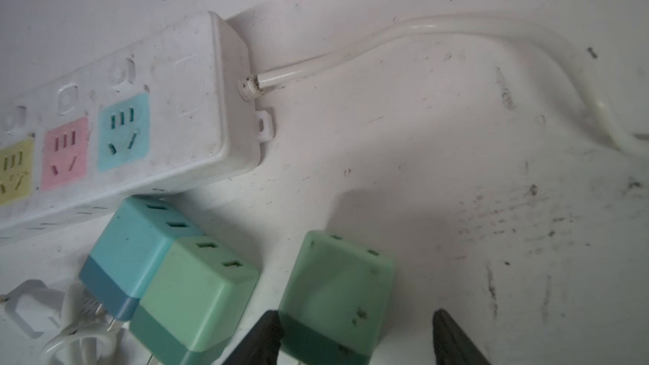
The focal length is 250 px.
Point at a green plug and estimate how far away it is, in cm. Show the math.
Location: (336, 281)
Edge pixels: (285, 290), (381, 326)
Size in the image = √((381 - 285)² + (326 - 290)²) = 103 px
Physical size ≈ 4.1 cm
Distance = focal length · physical size / size in the image = 250 · 4.1 / 103 = 10.0 cm
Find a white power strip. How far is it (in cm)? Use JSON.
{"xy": [117, 133], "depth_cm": 13.1}
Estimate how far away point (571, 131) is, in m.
0.109
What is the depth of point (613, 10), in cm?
11.3
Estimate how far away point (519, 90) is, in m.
0.117
